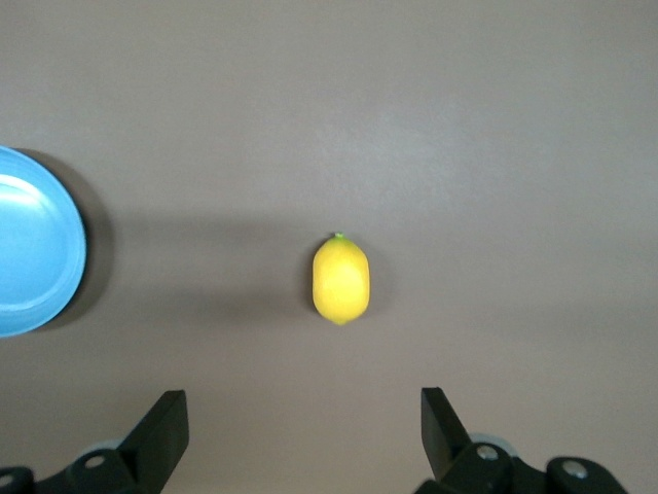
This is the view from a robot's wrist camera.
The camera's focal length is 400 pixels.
[request] What's the 3D distance point (314, 130) to point (479, 472), in millimeters? Return JSON.
[reply] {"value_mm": 371}
[request] What's the 3D distance point (293, 446) to point (344, 291), in millimeters? Return JSON.
[reply] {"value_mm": 215}
[request] What's the 3D distance point (212, 345) to point (113, 469), in millimeters? Return JSON.
[reply] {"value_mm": 358}
[request] Which has the lower depth value, point (113, 469) or point (344, 291)? Return JSON.
[reply] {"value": "point (113, 469)"}
[request] How far back from the lens is point (212, 345), in millimeters? Return JSON.
[reply] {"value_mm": 444}
[request] Which lies at a shorter distance from the camera: point (479, 472) or point (261, 151)? Return JSON.
[reply] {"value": "point (479, 472)"}
[request] Tell me how far into the scene point (314, 130) sits, measured from the camera. Answer in millimeters. Return JSON.
[reply] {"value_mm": 417}
[request] Along the viewing direction, how far away is point (293, 446), in millimeters? Return JSON.
[reply] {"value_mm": 464}
